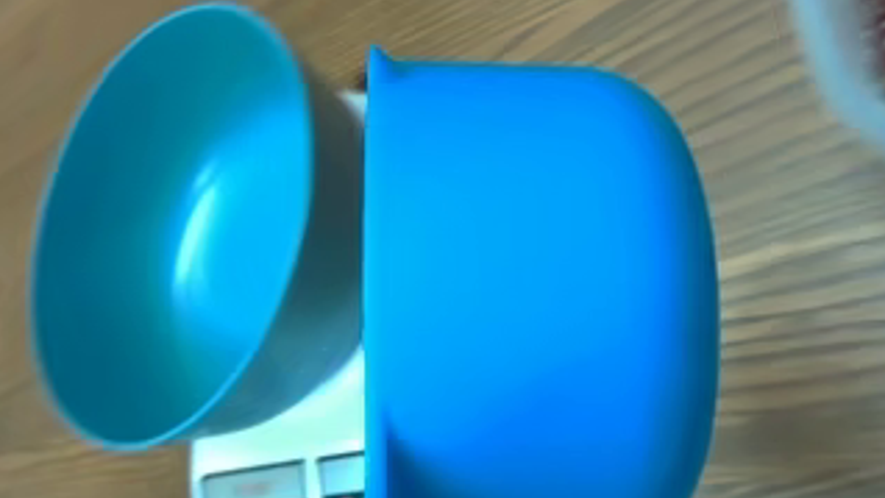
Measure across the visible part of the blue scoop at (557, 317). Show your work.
Physical size ~ 3.8 cm
Edges: (363, 317), (716, 317)
Apparent size = 716 - 363 = 353 px
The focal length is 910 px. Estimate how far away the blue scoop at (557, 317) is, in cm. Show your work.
Distance = focal length * physical size / apparent size = 910 * 3.8 / 353 = 9.8 cm
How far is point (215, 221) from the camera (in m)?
0.407
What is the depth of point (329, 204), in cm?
28.9
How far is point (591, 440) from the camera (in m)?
0.091
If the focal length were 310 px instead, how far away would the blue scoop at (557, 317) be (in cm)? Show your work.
Distance = focal length * physical size / apparent size = 310 * 3.8 / 353 = 3.3 cm
